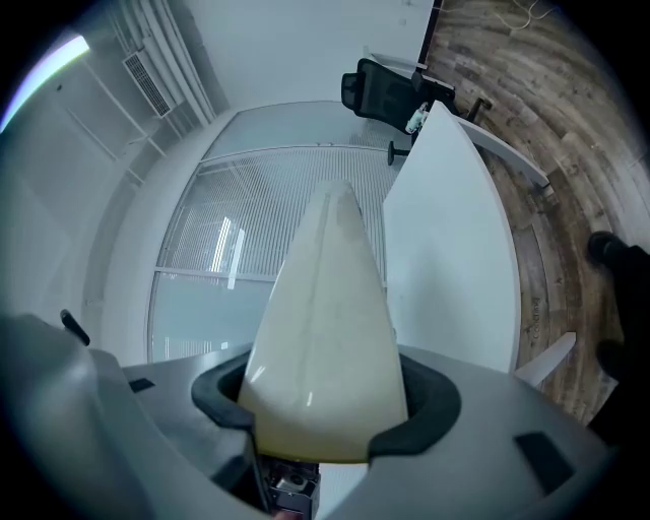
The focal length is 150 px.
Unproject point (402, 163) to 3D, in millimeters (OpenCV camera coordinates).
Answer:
(592, -782, 979)

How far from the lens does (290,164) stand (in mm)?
1007

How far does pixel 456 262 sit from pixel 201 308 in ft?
3.826

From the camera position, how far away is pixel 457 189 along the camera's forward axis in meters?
0.258

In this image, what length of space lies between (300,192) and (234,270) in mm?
635

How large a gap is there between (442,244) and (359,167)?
3.013ft

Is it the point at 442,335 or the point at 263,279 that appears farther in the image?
the point at 263,279

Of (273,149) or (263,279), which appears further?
(273,149)

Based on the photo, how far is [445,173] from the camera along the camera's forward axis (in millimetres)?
289

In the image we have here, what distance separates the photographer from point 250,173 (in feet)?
3.298

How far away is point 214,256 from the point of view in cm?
83.9

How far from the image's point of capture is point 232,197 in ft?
3.126

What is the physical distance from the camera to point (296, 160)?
1013mm

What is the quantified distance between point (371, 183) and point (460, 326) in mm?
966

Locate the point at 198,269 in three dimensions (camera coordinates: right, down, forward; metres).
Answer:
(-0.816, 0.033, 0.816)

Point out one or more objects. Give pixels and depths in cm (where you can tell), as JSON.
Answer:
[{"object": "board", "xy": [325, 326]}, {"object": "table", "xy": [447, 265], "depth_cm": 31.1}]

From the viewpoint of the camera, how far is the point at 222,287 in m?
0.783
